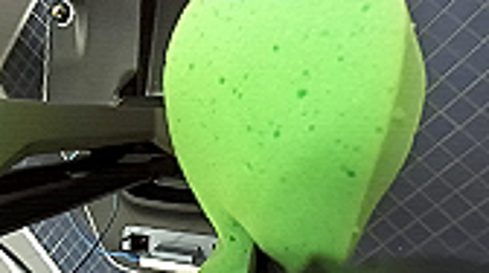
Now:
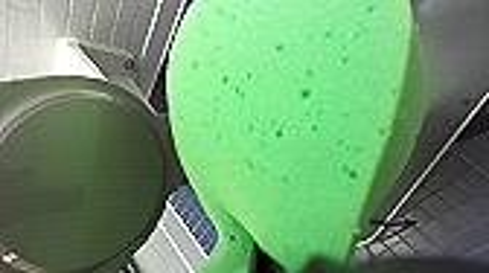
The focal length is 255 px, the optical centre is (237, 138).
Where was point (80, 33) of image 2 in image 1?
out of view
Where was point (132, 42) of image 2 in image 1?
out of view
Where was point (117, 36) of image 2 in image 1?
out of view
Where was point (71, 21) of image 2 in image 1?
out of view
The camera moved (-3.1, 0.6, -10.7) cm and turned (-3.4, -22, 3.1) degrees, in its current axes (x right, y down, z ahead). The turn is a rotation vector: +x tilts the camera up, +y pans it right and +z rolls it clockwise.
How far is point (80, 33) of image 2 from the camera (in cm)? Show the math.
In image 1: out of view, so can't triangulate
Estimated depth: about 90.9 cm
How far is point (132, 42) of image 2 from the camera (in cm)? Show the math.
In image 1: out of view, so can't triangulate
Estimated depth: about 98.2 cm
